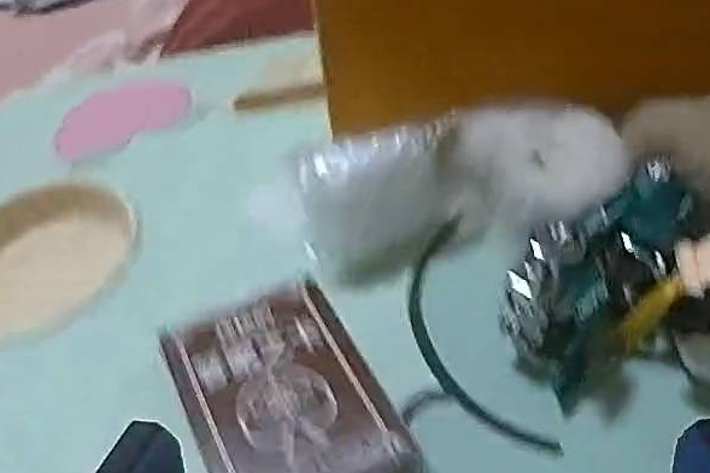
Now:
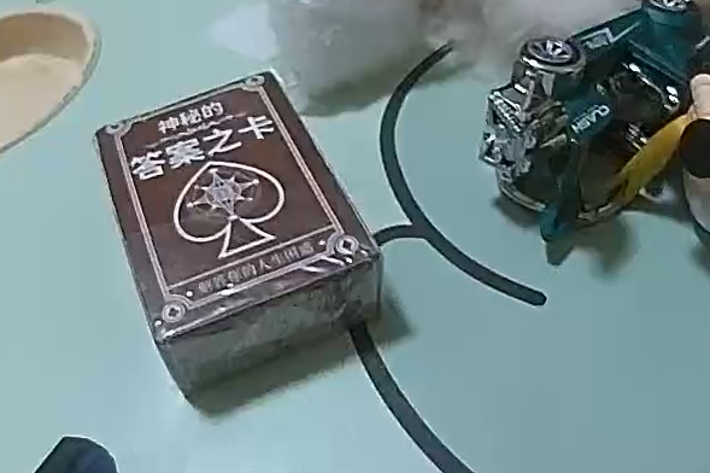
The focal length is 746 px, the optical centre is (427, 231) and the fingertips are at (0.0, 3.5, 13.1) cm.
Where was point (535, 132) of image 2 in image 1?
[546, 311]
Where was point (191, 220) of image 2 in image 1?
[259, 418]
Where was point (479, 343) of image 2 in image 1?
out of view
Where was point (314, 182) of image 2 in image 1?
[362, 392]
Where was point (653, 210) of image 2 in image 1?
[649, 359]
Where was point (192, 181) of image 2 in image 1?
[253, 388]
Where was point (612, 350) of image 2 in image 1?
out of view
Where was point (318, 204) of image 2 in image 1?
[368, 412]
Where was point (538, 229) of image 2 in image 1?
[551, 388]
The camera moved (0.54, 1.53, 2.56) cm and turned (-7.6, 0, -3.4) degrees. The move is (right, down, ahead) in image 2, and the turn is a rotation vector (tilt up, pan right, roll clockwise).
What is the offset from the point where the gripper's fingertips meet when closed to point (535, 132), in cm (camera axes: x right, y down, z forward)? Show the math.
Match in image 1: (546, 311)
Lens distortion: small
Without the rotation = (546, 311) rotated by (7.6, 0, 3.4) degrees = (543, 219)
Shift in y = 219 - 132 = 87 px
Pixels from centre = 219 - 231 = -12 px
Depth = (focal length · move down - pixels from centre · move ahead) / shift = (746 · 1.53 - (-12) · 2.56) / 87 = (1141.38 - (-30.72)) / 87 = 1172.1 / 87 = 13.5 cm
Right of the camera = (x - centre x) · depth / focal length = (535 - 427) · 13.5 / 746 = 2.0 cm
Down from the camera = (y - centre y) · depth / focal length = (132 - 231) · 13.5 / 746 = -1.8 cm
From the fingertips = (right, down, depth) - fingertips = (2.0, -1.8, 13.5) - (0.0, 3.5, 13.1) = (2.0, -5.3, 0.4) cm
Between the fingers? no
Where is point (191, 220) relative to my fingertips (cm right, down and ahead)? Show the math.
Match in image 1: (259, 418)
Lens distortion: too large to triangulate
Depth by eye ≈ 12.4 cm
Right of the camera ≈ -4.1 cm
Down from the camera ≈ -0.2 cm
From the fingertips = (right, down, depth) - fingertips = (-4.1, -0.2, 12.4) - (0.0, 3.5, 13.1) = (-4.1, -3.7, -0.7) cm
Between the fingers? no
